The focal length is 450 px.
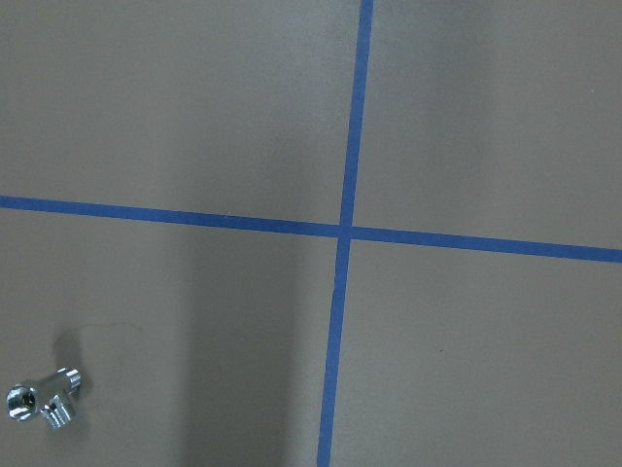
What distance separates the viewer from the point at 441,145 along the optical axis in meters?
0.35

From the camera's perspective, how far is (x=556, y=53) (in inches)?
13.51

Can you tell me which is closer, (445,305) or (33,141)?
(445,305)

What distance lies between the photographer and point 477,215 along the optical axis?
1.134ft

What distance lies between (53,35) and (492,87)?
359 mm

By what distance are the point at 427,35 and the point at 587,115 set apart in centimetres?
13.7

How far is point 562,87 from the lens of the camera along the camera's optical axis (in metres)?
0.34

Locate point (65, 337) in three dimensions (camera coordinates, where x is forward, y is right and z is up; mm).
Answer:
(368, -202, -86)

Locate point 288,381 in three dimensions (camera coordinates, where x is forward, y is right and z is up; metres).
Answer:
(0.354, -0.018, -0.118)

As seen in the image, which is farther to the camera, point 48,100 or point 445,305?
point 48,100

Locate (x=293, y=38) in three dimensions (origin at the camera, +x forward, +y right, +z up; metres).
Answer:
(0.358, -0.014, 0.154)

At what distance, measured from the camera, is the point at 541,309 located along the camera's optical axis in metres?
0.34

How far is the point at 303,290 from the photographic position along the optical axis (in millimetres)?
354

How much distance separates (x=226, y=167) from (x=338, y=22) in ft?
0.48

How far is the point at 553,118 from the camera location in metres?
0.34

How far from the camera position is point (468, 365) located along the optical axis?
1.130ft

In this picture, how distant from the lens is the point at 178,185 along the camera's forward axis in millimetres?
363

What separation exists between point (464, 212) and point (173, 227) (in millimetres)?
230

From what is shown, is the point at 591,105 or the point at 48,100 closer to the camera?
the point at 591,105

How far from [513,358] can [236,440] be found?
22.5cm

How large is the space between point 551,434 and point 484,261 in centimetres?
14.0
